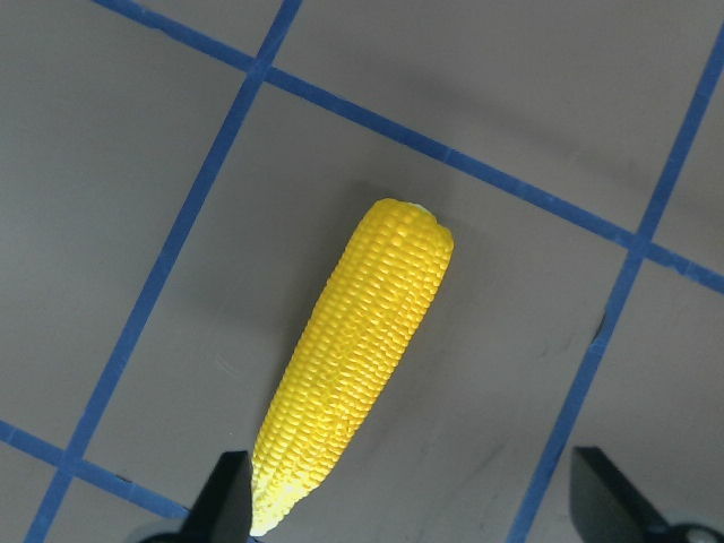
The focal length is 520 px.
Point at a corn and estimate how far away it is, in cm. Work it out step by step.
Position in the image: (380, 289)
Edge pixels: (295, 348), (378, 393)
Size in pixels = sqrt((378 - 295)**2 + (393 - 348)**2) = 94 px
True size ~ 4.6 cm
Distance from the camera = focal length * true size / size in pixels = 520 * 4.6 / 94 = 25.4 cm
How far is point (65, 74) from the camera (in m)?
0.293
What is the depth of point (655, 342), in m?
0.296
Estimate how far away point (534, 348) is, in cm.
29.3
